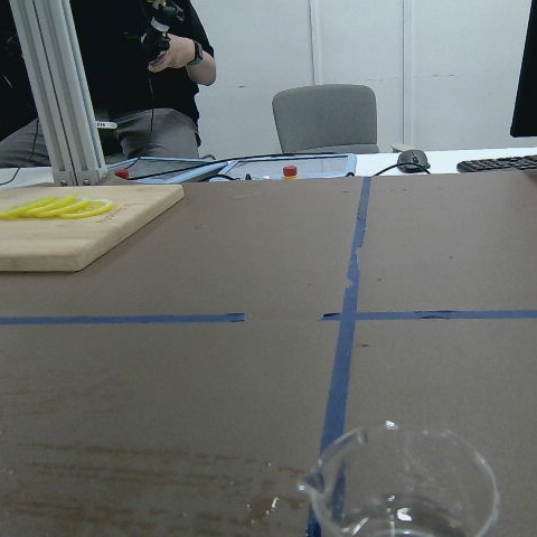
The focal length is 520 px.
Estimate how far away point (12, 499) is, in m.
0.22
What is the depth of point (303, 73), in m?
2.49
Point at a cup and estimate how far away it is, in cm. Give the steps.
Location: (388, 480)
Endpoints: (302, 479), (495, 479)
Apparent size = 495 - 302 = 193 px
Actual size: about 8.0 cm
Depth = focal length * actual size / apparent size = 520 * 8.0 / 193 = 21.6 cm
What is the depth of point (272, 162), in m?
1.20
